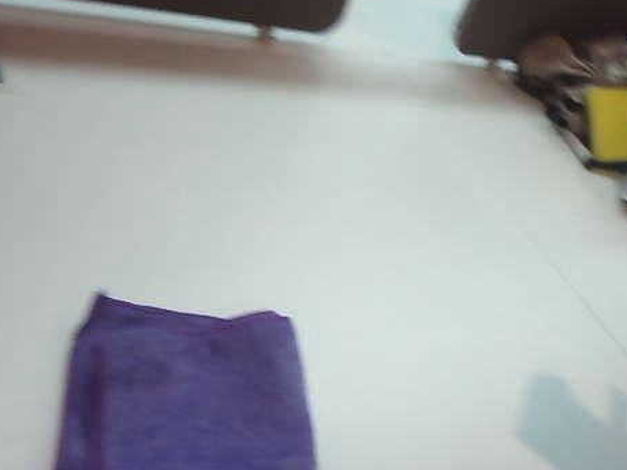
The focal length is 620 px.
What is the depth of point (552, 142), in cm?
91.4
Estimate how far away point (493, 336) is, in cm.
57.9
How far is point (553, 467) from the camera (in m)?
0.498
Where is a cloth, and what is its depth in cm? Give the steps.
Location: (185, 416)
Endpoints: (65, 401), (310, 425)
Span in pixels = sqrt((310 - 65)^2 + (425 - 401)^2) = 246 px
Actual span ≈ 15.4 cm
Distance from the camera = focal length * actual span / span in pixels = 620 * 15.4 / 246 = 38.8 cm
